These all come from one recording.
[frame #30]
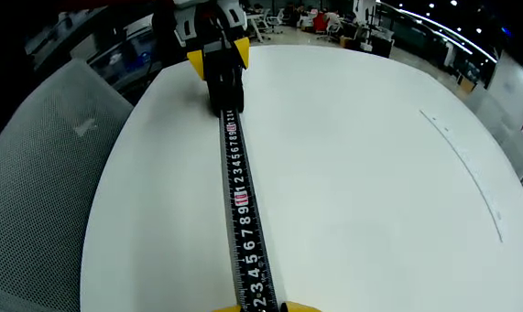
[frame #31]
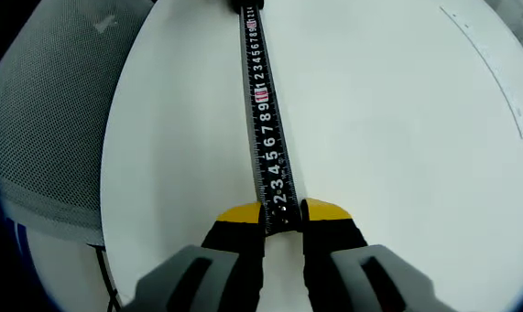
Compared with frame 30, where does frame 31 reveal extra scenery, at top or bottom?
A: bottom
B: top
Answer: A
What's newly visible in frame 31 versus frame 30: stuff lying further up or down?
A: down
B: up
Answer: A
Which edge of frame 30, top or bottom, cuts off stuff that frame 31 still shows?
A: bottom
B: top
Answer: A
